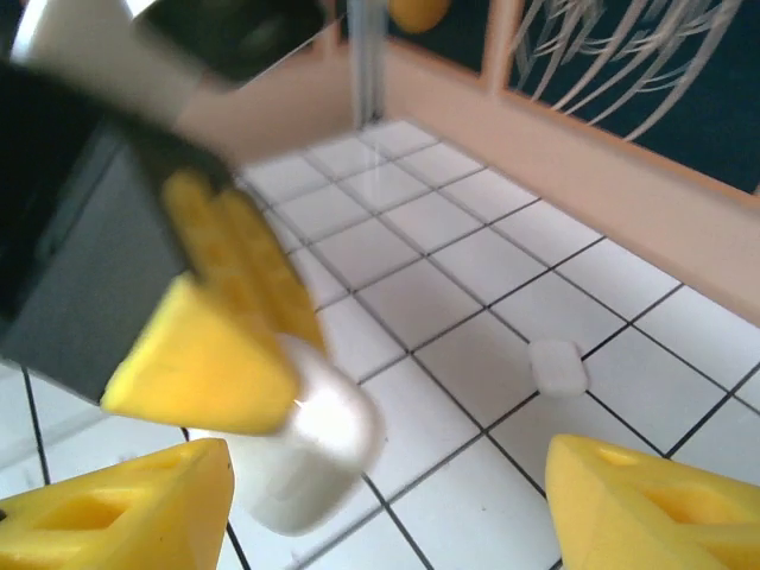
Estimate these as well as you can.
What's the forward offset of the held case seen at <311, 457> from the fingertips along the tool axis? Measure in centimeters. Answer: 1.0 centimeters
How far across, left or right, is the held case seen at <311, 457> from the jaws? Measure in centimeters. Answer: left 1.8 centimeters
